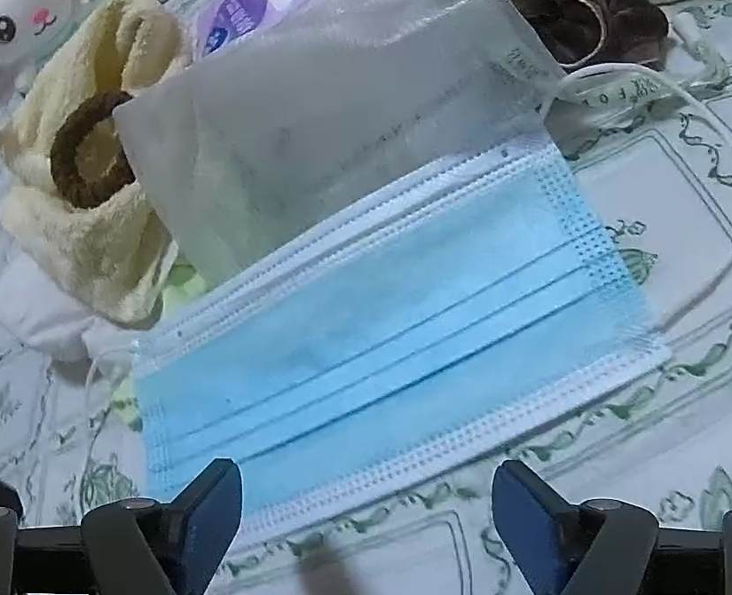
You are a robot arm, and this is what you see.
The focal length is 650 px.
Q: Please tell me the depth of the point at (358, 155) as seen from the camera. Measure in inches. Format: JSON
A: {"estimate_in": 9}
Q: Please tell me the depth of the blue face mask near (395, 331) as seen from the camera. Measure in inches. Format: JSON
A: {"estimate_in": 8}
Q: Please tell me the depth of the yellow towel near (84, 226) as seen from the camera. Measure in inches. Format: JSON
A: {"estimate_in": 10}
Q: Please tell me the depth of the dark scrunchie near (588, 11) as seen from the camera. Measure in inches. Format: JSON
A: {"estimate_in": 8}
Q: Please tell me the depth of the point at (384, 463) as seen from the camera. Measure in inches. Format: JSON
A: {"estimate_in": 7}
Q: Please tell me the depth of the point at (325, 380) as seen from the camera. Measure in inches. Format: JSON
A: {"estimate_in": 8}
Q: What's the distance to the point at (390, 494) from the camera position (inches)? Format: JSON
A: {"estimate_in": 7}
